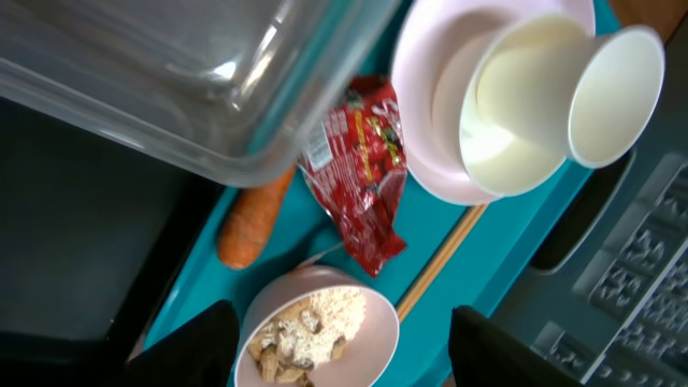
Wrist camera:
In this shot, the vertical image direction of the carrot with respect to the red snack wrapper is down.
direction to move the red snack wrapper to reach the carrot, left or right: left
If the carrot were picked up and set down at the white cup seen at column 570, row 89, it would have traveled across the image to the right.
